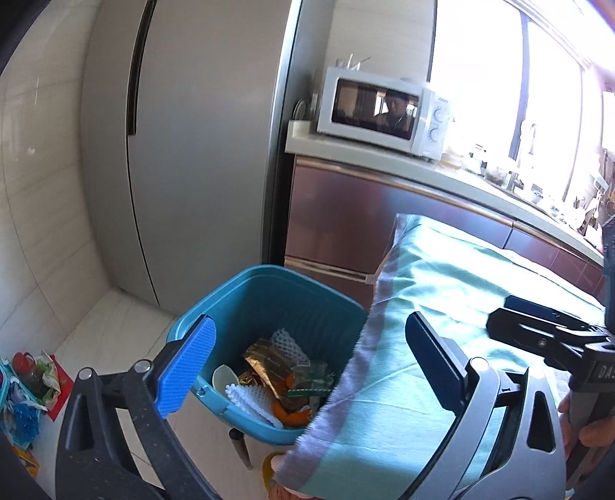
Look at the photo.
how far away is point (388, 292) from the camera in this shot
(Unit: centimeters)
approx. 25.1 cm
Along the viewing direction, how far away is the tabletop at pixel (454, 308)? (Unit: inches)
approx. 8.7 in
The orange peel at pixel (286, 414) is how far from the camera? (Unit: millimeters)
approx. 255 mm
